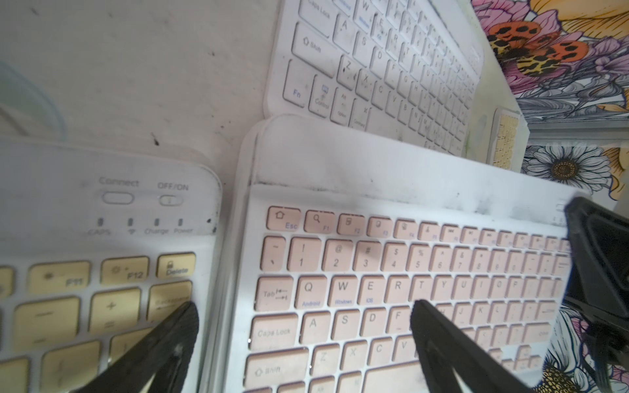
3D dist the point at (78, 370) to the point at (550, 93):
25.3in
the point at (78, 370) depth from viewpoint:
3.1in
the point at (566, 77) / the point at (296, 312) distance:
20.4in
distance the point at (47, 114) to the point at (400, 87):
7.3in
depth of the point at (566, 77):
13.4in
